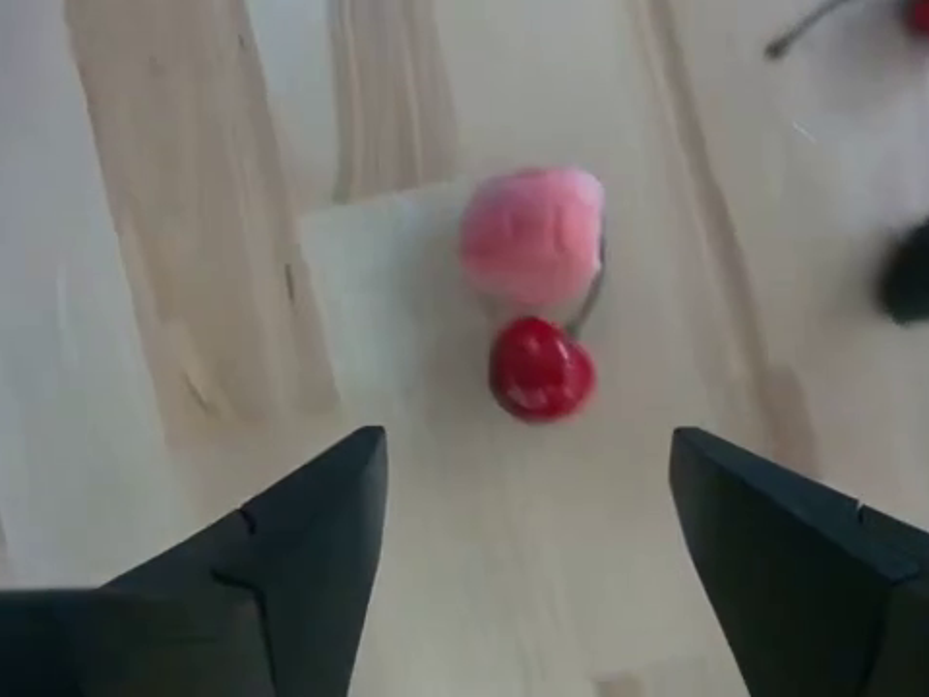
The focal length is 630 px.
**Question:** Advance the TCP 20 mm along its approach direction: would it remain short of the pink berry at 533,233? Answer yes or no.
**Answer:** yes

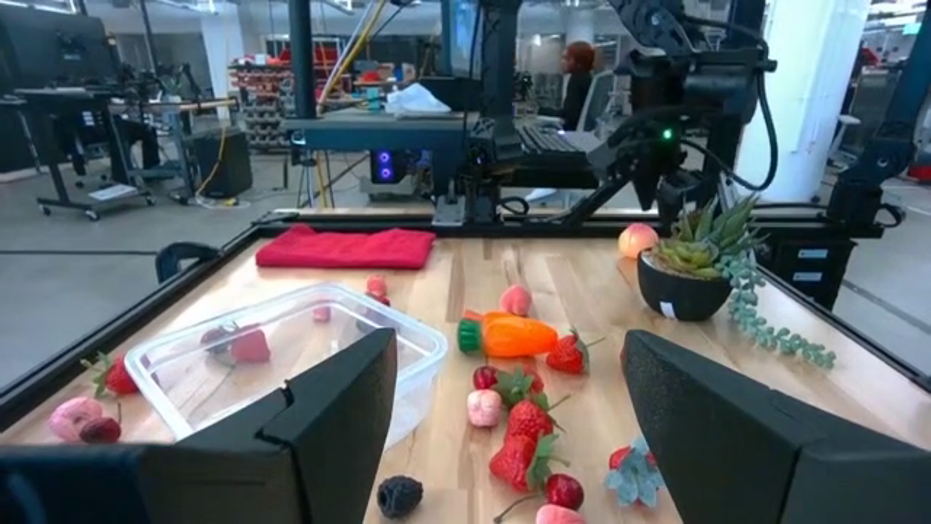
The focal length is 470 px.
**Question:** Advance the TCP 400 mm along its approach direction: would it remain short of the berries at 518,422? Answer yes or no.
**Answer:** no

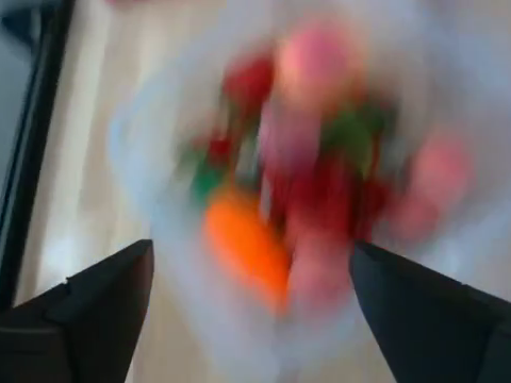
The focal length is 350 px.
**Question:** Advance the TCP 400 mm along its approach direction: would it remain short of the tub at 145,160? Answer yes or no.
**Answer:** no

